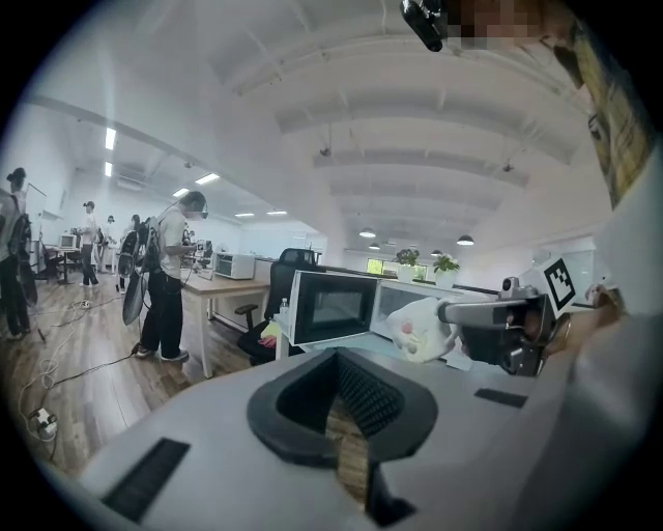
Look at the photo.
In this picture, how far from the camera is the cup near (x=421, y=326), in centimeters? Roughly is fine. 19
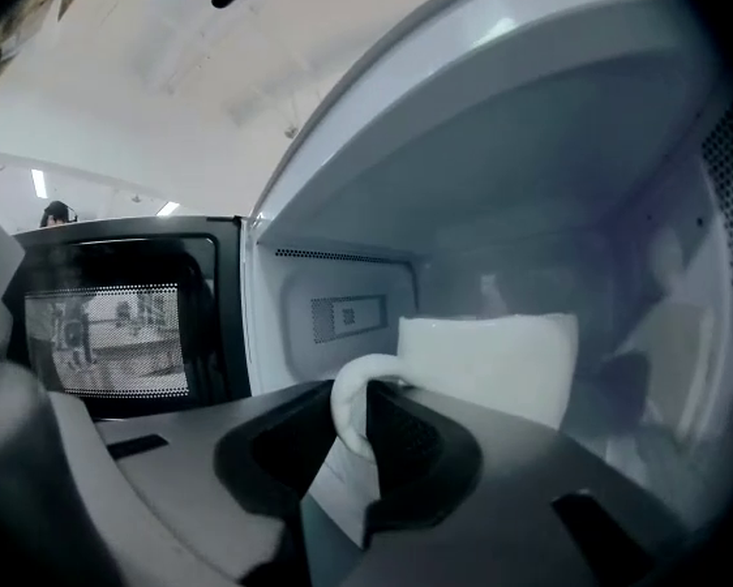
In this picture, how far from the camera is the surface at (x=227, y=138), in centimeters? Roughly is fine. 196
